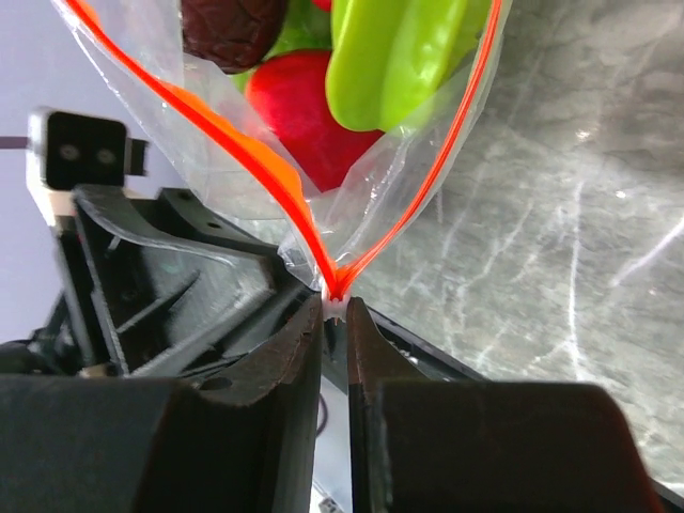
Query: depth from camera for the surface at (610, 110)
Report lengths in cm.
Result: 15.6 cm.
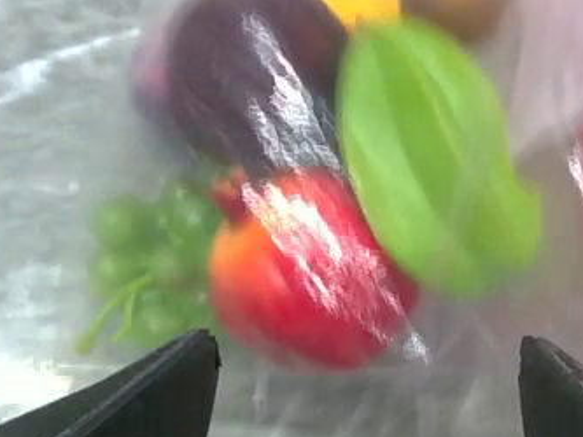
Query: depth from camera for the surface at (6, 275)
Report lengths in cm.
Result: 30.3 cm.
